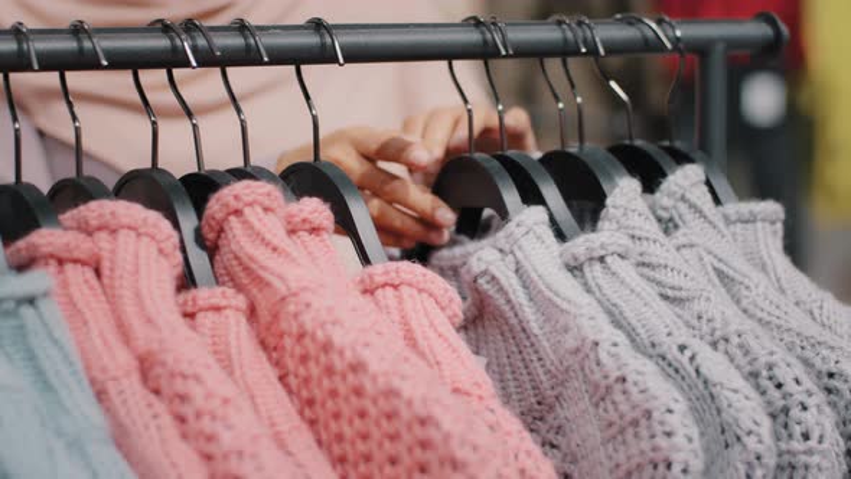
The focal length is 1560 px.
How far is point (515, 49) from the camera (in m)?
1.146
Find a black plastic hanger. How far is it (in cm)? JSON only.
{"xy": [168, 198], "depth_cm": 101.3}
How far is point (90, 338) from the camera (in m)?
0.896
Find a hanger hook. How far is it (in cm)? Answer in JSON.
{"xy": [10, 97], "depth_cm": 99.7}
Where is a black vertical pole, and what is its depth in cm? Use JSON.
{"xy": [713, 103], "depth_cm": 136.0}
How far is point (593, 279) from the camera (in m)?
1.052
